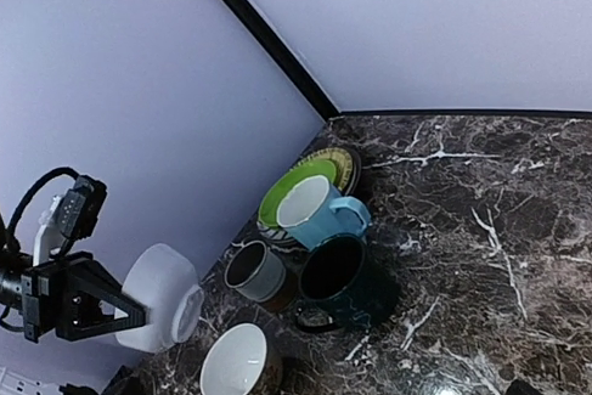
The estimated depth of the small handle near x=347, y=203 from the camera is 19.0 inches.
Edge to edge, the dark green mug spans 4.4 inches.
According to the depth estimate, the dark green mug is 19.6 inches from the camera.
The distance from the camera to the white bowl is 19.7 inches.
